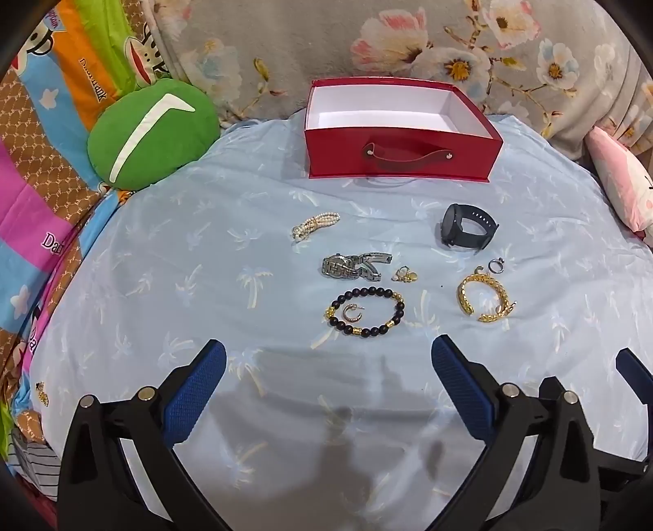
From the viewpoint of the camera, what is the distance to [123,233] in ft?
1.18

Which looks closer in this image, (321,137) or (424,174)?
(321,137)

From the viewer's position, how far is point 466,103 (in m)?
0.38

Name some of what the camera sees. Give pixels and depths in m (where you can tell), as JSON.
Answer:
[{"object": "gold bracelet", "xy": [484, 300]}, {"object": "black bead bracelet", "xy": [369, 311]}, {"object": "black watch", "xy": [469, 226], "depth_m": 0.302}, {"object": "blue sheet", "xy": [163, 253], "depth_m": 0.311}, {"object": "red box", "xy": [402, 153], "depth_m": 0.347}, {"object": "silver watch", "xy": [355, 266], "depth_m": 0.270}]

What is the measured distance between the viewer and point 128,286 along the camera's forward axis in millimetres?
274

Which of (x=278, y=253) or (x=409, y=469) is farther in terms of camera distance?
(x=278, y=253)

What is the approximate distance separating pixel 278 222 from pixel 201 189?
0.20 meters

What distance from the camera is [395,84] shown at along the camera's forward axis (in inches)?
17.19

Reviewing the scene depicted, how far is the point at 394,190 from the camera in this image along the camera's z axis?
358 mm

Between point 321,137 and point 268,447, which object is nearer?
point 268,447

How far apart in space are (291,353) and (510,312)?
231 millimetres

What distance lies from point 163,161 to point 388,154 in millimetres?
504

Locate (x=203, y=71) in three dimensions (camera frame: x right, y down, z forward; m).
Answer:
(-0.318, -0.501, 0.448)

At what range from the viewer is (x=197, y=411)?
0.07 m

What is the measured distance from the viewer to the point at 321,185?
0.38m

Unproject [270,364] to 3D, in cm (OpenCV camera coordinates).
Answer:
(-4.9, 8.8, 20.7)

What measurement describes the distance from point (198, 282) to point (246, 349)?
0.371ft

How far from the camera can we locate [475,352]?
194mm
